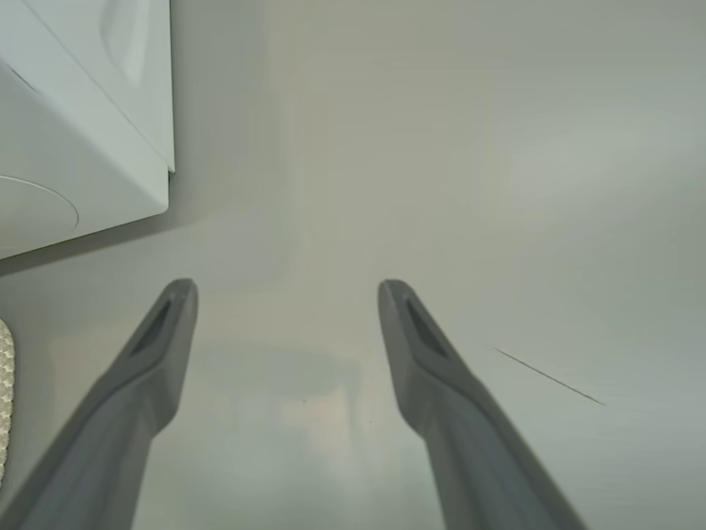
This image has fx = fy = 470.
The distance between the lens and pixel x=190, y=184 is 392mm.
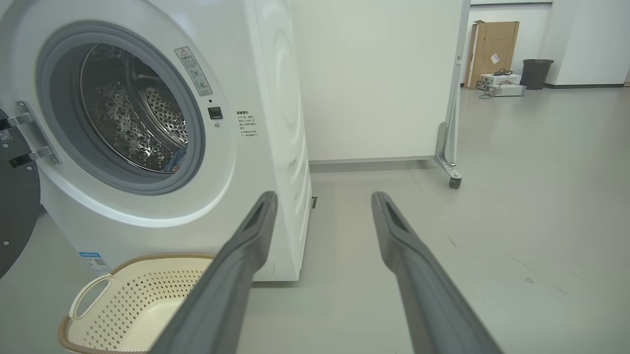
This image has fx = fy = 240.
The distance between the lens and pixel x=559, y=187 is 877mm.
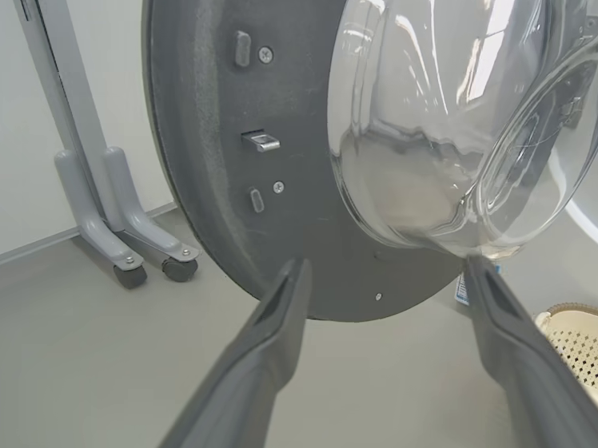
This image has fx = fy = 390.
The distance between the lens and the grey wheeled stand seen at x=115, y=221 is 872mm.
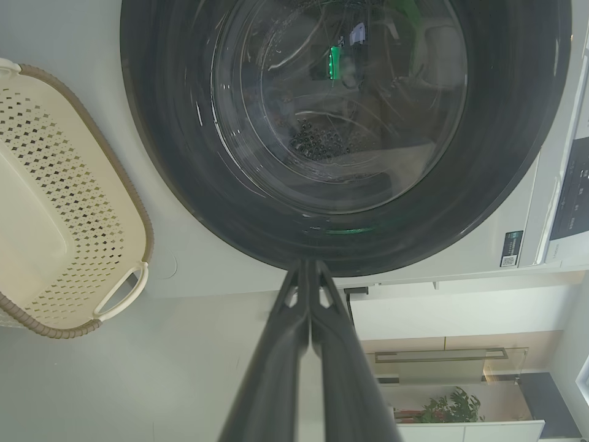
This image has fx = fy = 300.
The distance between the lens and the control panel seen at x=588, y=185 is 386mm.
